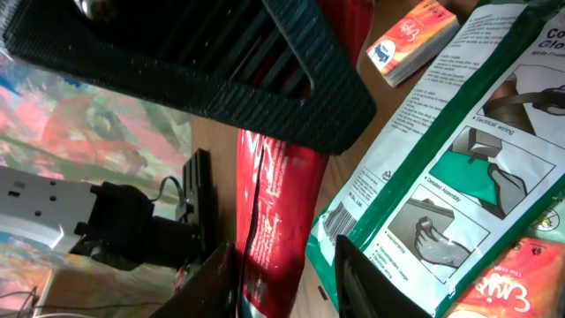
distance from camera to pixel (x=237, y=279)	85 millimetres.
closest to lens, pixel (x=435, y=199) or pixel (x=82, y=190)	Pixel (x=435, y=199).
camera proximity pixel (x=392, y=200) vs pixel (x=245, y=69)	Pixel (x=245, y=69).
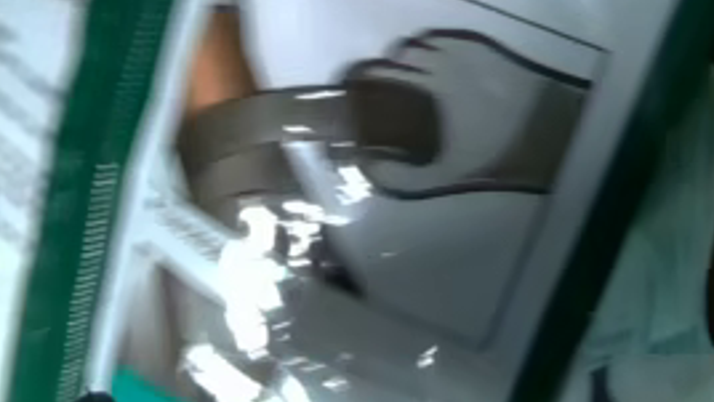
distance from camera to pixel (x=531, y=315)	97 millimetres.
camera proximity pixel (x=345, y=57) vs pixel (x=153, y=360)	Pixel (x=345, y=57).
